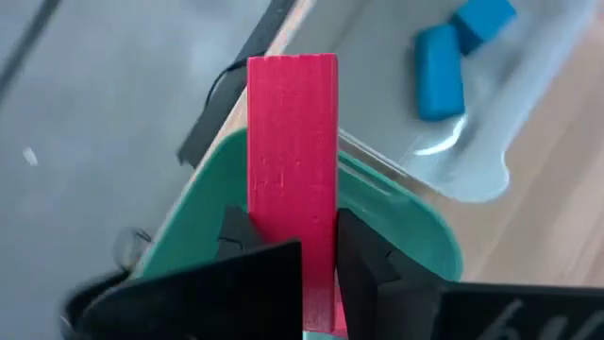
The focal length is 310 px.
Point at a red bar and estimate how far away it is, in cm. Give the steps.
Position in the image: (293, 161)
Edges: (248, 197), (336, 194)
Size in pixels = √((336 - 248)² + (197 - 194)²) = 88 px
Physical size ≈ 2.7 cm
Depth = focal length × physical size / size in pixels = 310 × 2.7 / 88 = 9.5 cm
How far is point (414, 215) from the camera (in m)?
0.18
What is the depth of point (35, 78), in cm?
102.3
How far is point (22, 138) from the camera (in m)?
1.03
